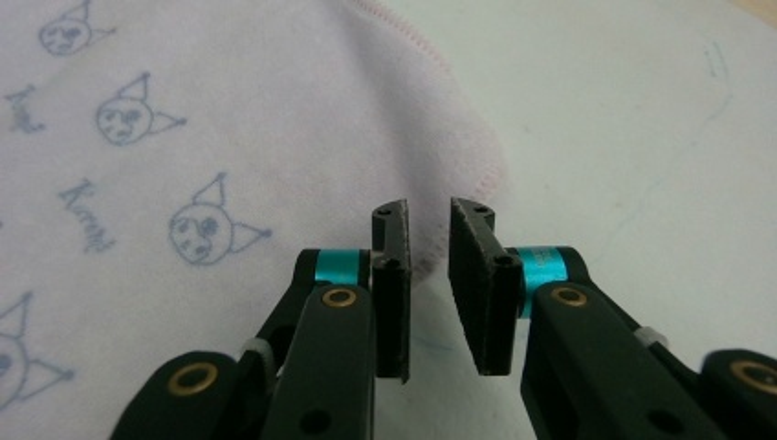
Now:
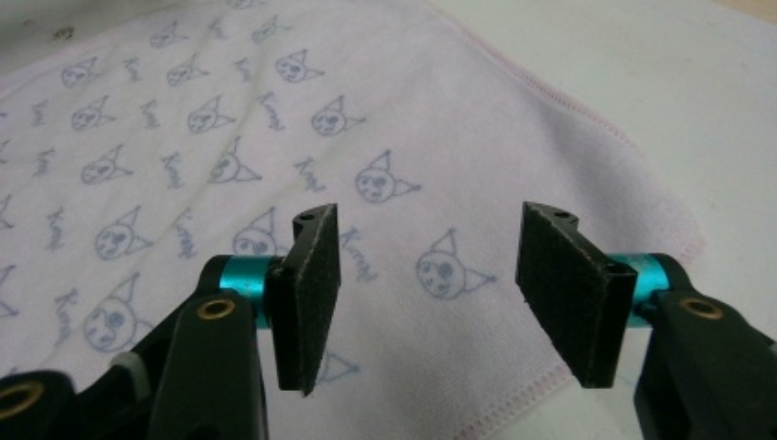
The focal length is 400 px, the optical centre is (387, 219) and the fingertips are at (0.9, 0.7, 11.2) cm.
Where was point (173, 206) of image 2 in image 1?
out of view
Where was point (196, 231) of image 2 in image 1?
out of view
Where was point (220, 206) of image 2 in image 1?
out of view
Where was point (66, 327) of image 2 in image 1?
out of view
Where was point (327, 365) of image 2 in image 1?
[24, 377]
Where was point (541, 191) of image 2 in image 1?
[338, 120]
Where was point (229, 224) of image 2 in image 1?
out of view
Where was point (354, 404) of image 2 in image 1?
[60, 425]
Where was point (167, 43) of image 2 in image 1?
out of view
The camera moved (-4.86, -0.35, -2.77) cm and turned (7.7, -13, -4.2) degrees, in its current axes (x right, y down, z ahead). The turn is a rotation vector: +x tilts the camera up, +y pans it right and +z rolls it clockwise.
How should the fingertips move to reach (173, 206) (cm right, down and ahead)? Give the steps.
Match in image 1: out of view, so can't triangulate
Depth by eye: about 18.7 cm
Right of the camera = (x - centre x) * depth / focal length = (173 - 387) * 18.7 / 400 = -10.0 cm
Down from the camera = (y - centre y) * depth / focal length = (206 - 219) * 18.7 / 400 = -0.6 cm
Offset = (right, down, depth) - fingertips = (-10.0, -0.6, 18.7) - (0.9, 0.7, 11.2) = (-10.9, -1.3, 7.5) cm
Between the fingers? no
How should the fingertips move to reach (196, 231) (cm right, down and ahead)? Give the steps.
Match in image 1: out of view, so can't triangulate
Depth by eye: about 17.6 cm
Right of the camera = (x - centre x) * depth / focal length = (196 - 387) * 17.6 / 400 = -8.4 cm
Down from the camera = (y - centre y) * depth / focal length = (231 - 219) * 17.6 / 400 = 0.5 cm
Offset = (right, down, depth) - fingertips = (-8.4, 0.5, 17.6) - (0.9, 0.7, 11.2) = (-9.3, -0.2, 6.4) cm
Between the fingers? no
